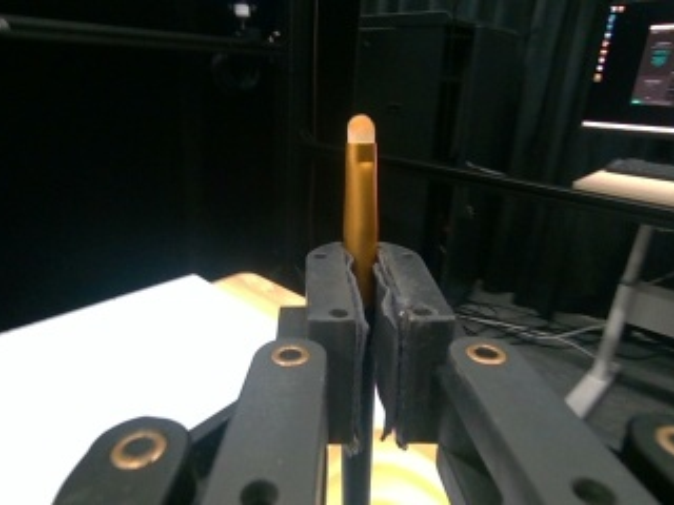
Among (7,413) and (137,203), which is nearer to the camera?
(7,413)

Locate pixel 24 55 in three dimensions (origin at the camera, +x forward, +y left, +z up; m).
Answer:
(0.959, 0.678, 0.427)

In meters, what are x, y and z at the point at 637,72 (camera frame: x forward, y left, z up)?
(1.337, -0.859, 0.517)

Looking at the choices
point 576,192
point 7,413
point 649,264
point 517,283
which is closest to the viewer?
point 7,413

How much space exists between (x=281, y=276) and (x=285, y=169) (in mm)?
387

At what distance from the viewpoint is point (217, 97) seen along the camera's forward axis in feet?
4.439

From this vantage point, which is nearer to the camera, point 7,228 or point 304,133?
point 7,228

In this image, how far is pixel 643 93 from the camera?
52.82 inches

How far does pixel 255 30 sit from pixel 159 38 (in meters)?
0.328

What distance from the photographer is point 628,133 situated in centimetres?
139.4

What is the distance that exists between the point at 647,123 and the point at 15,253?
5.697 ft

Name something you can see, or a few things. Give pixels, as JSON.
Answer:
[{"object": "thin brown stick", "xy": [359, 198]}]

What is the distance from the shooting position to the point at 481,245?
208.1 cm

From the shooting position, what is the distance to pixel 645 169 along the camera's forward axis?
1.300 metres

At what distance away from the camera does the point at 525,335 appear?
6.358 feet

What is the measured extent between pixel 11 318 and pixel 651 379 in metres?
2.075

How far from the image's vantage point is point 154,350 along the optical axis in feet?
1.628

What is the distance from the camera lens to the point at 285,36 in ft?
4.384
